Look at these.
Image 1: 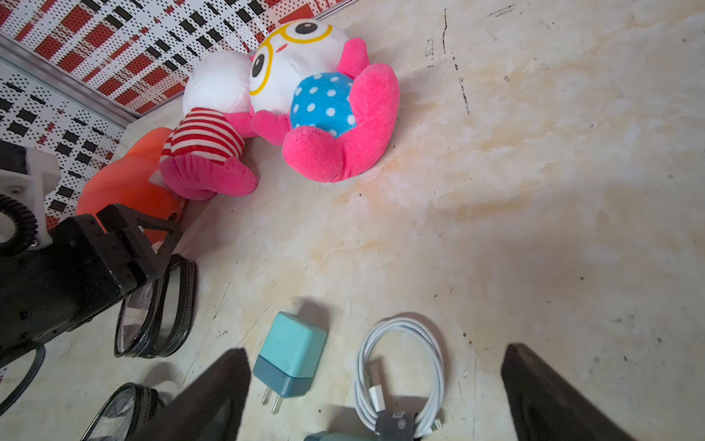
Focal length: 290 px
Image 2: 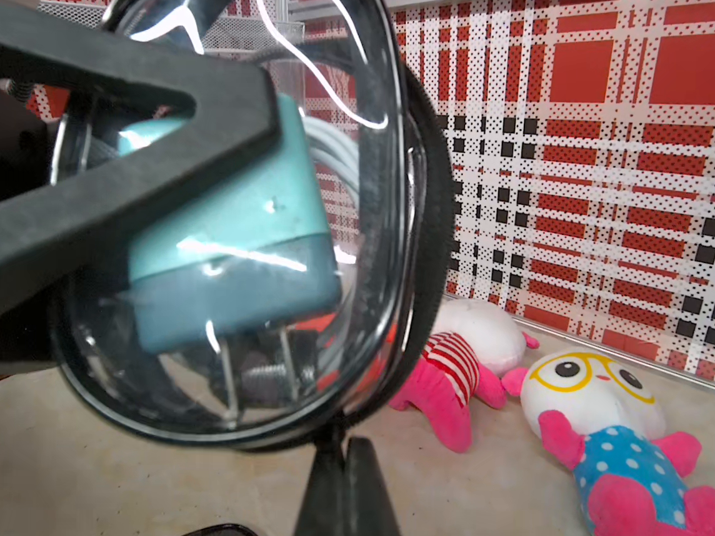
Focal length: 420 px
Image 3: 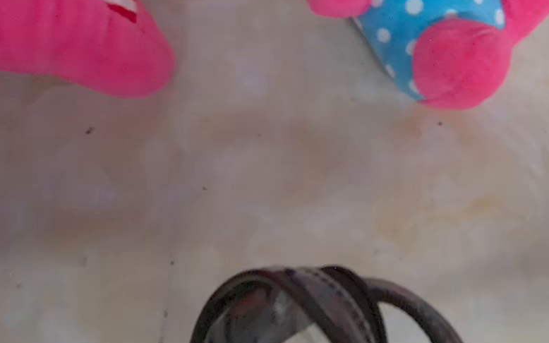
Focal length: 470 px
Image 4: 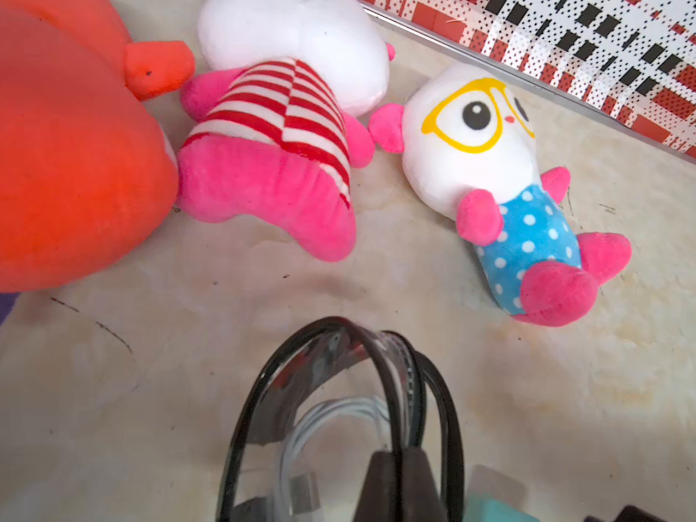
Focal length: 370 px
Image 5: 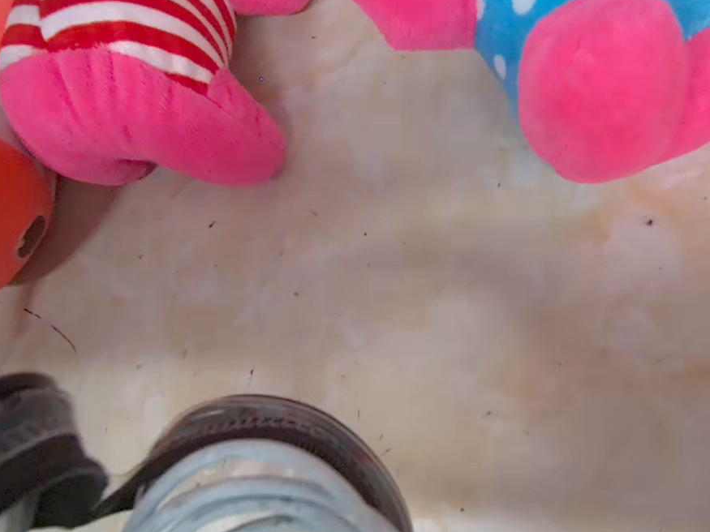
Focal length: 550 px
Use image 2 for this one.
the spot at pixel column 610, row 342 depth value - 643 mm
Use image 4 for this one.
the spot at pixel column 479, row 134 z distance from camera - 239 mm
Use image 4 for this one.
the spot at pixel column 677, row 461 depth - 269 mm
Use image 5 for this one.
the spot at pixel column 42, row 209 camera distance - 271 mm
